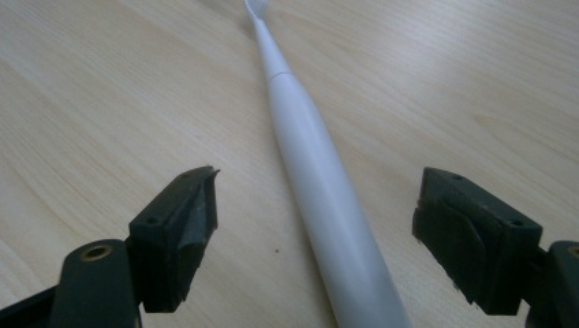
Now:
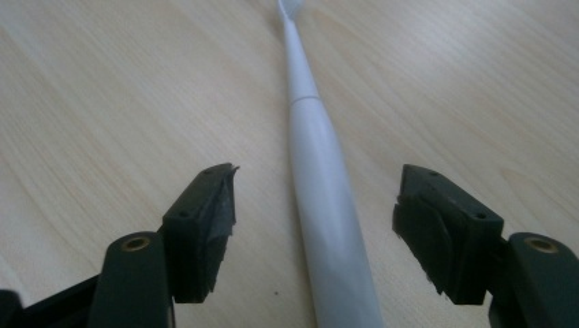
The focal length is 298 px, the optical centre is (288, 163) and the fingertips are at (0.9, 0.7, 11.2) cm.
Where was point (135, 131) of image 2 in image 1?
[130, 129]
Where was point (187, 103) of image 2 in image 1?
[175, 99]
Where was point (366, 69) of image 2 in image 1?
[343, 56]
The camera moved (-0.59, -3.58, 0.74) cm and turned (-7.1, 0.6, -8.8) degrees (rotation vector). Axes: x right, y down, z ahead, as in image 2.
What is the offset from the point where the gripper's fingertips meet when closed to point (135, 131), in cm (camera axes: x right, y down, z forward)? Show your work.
In image 1: (130, 129)
Lens distortion: small
Corrected for the turn = (130, 129) rotated by (7.1, -0.6, 8.8) degrees = (132, 66)
Parallax in y = 66 - 131 = -65 px
Pixels from centre = 66 - 163 = -97 px
Depth = (focal length * move down - pixels from centre * move ahead) / parallax = (298 * (-3.58) - (-97) * 0.74) / (-65) = (-1066.84 - (-71.78)) / (-65) = -995.06 / (-65) = 15.3 cm
Right of the camera = (x - centre x) * depth / focal length = (135 - 288) * 15.3 / 298 = -7.9 cm
Down from the camera = (y - centre y) * depth / focal length = (131 - 163) * 15.3 / 298 = -1.6 cm
From the fingertips = (right, down, depth) - fingertips = (-7.9, -1.6, 15.3) - (0.9, 0.7, 11.2) = (-8.8, -2.3, 4.1) cm
If I closed now, would that point be between the fingertips? no
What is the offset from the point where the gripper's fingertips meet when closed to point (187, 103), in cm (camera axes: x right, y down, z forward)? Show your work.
In image 1: (175, 99)
Lens distortion: small
Corrected for the turn = (175, 99) rotated by (7.1, -0.6, 8.8) degrees = (181, 41)
Parallax in y = 41 - 103 = -62 px
Pixels from centre = 41 - 163 = -122 px
Depth = (focal length * move down - pixels from centre * move ahead) / parallax = (298 * (-3.58) - (-122) * 0.74) / (-62) = (-1066.84 - (-90.28)) / (-62) = -976.56 / (-62) = 15.8 cm
Right of the camera = (x - centre x) * depth / focal length = (187 - 288) * 15.8 / 298 = -5.4 cm
Down from the camera = (y - centre y) * depth / focal length = (103 - 163) * 15.8 / 298 = -3.2 cm
From the fingertips = (right, down, depth) - fingertips = (-5.4, -3.2, 15.8) - (0.9, 0.7, 11.2) = (-6.3, -3.9, 4.6) cm
If I closed now, would that point be between the fingertips? no
